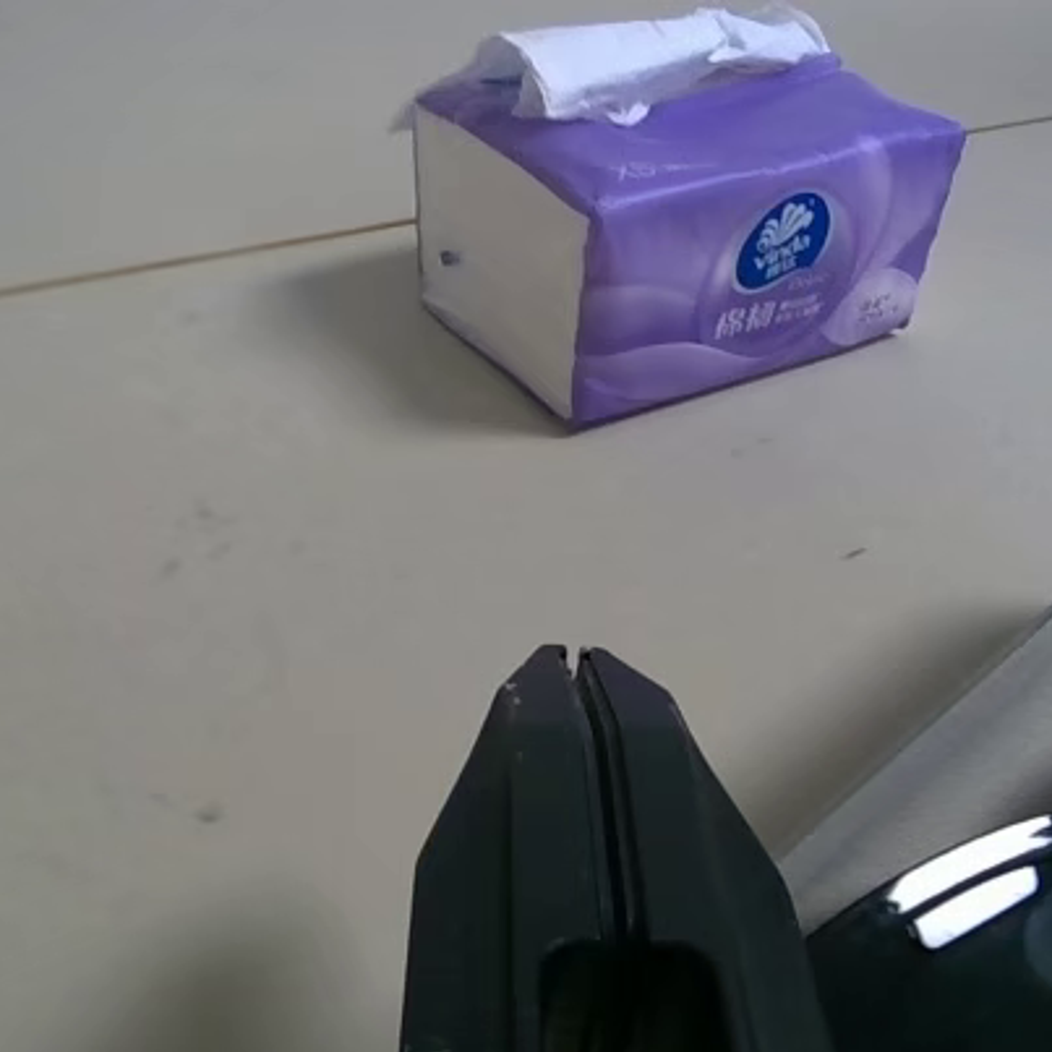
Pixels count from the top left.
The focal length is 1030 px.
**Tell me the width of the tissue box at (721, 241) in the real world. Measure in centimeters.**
7.4

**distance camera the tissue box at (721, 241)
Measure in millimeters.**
251

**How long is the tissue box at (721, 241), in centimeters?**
14.7

